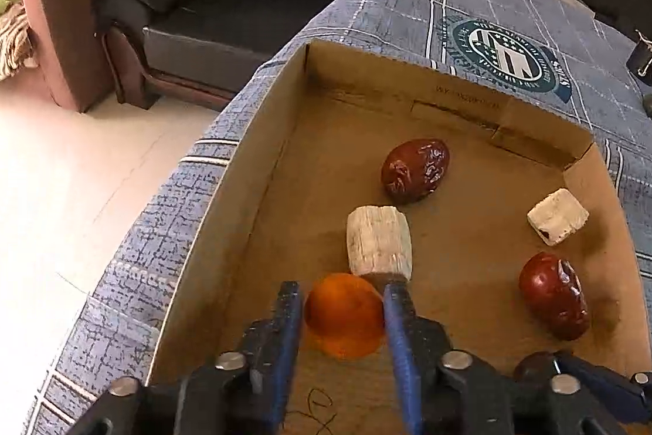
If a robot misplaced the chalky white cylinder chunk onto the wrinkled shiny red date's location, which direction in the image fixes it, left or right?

left

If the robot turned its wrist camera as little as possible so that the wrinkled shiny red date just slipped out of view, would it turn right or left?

left

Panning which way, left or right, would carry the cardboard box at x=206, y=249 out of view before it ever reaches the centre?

right

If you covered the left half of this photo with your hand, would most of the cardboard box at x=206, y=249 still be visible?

no

